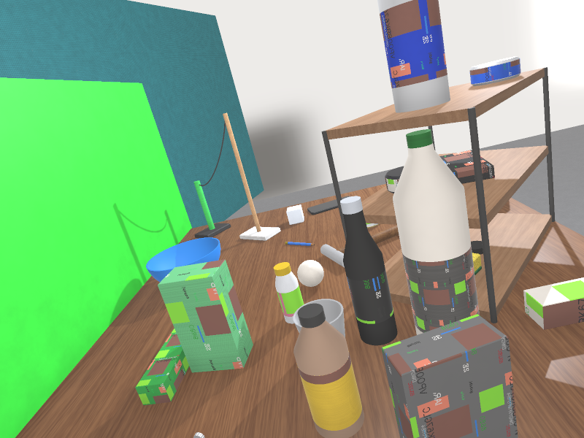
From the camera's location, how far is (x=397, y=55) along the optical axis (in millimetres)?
607

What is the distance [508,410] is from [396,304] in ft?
1.197

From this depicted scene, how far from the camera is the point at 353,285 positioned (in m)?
0.587

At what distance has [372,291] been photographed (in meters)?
0.578

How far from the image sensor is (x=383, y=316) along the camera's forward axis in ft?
1.944

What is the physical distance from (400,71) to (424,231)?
279mm

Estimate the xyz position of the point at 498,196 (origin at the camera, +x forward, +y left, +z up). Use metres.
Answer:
(0.606, -0.319, 0.034)

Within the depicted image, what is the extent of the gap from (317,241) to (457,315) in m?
0.587

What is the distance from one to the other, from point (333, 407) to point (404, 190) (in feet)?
0.887

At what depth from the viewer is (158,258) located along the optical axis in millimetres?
1074

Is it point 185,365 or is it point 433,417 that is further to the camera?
point 185,365

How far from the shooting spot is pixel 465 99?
594 millimetres

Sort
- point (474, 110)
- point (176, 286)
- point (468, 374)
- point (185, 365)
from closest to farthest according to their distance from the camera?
point (468, 374) < point (474, 110) < point (176, 286) < point (185, 365)

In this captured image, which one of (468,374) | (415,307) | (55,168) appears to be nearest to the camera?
(468,374)

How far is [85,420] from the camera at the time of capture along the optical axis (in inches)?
24.03

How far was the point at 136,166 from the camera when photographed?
121.1 cm

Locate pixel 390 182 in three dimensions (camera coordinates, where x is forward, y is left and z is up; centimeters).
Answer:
(74.3, -18.8, 6.9)

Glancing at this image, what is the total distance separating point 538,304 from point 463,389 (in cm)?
31.0

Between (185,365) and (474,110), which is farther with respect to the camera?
(185,365)

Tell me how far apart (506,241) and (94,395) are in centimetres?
81.4

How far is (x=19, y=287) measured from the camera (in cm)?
68.5

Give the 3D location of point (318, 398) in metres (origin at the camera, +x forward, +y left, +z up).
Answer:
(0.449, -0.031, -0.205)

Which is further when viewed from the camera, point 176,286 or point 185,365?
point 185,365
